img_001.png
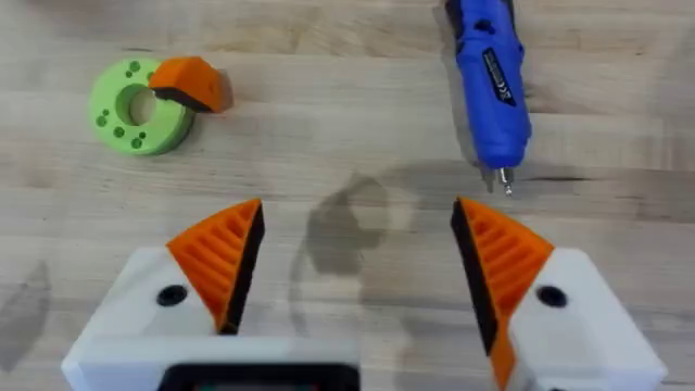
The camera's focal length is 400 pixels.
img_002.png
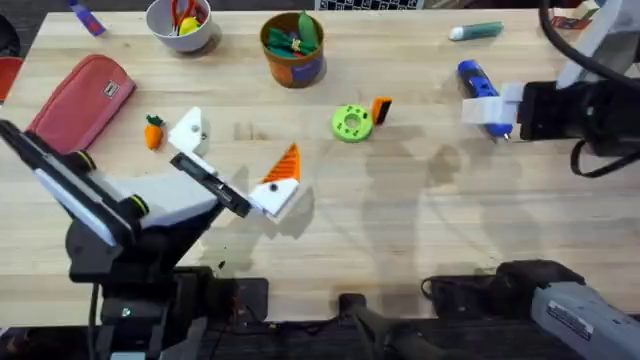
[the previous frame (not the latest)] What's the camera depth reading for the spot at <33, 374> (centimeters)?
37.5
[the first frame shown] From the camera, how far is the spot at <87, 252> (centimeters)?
37.4
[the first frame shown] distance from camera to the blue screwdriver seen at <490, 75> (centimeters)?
31.7
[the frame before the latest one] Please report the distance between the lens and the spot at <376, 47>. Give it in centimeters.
36.4
